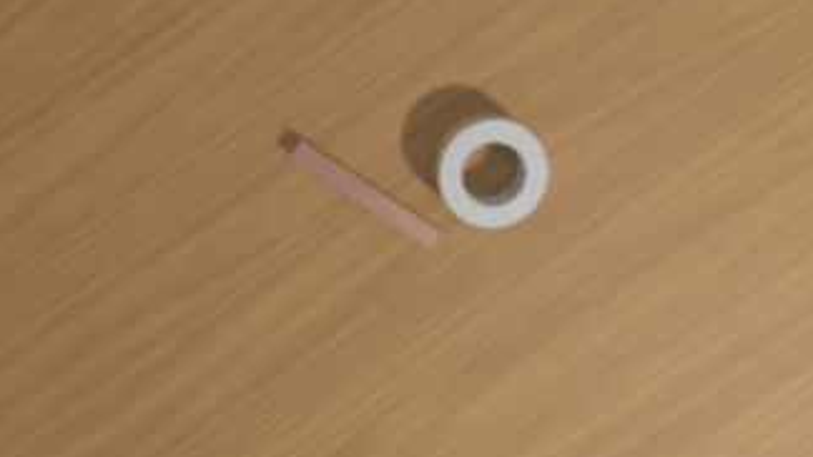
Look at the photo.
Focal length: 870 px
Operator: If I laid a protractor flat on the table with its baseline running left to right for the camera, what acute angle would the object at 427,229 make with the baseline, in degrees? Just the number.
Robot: 35
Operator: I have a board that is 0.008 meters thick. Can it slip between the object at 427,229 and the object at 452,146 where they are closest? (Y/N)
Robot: Y
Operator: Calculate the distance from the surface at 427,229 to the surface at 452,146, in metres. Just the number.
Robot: 0.047
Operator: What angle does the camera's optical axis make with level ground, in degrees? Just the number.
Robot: 74
